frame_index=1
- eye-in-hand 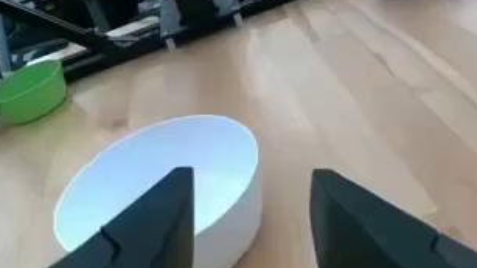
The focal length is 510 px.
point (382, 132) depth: 16.9 inches
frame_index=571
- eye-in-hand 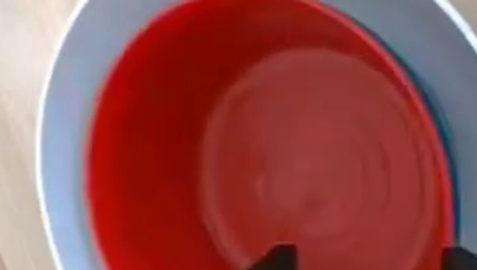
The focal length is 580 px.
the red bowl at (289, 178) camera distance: 7.5 inches
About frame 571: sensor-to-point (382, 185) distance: 6.9 inches
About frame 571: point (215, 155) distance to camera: 7.7 inches
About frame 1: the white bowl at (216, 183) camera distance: 16.1 inches
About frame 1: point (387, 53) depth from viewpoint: 21.3 inches
